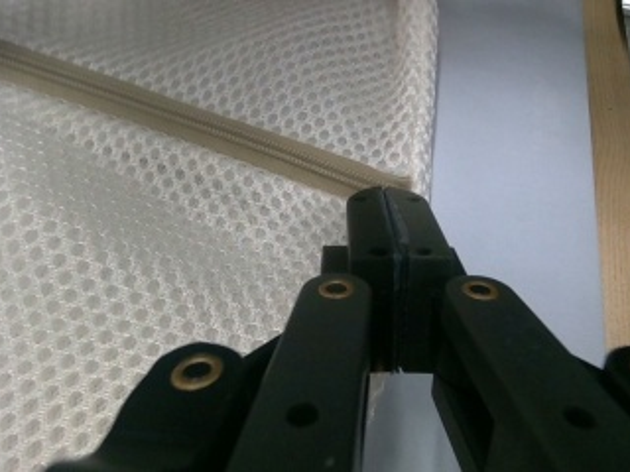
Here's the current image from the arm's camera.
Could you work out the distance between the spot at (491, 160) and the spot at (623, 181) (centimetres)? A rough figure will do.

6 centimetres.

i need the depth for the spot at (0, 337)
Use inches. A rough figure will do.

4 inches.

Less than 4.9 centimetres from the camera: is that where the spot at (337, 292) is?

No.

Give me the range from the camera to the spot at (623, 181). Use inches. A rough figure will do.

6 inches.

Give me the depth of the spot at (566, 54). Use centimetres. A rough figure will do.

16 centimetres.

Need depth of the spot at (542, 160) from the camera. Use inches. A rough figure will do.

5 inches.

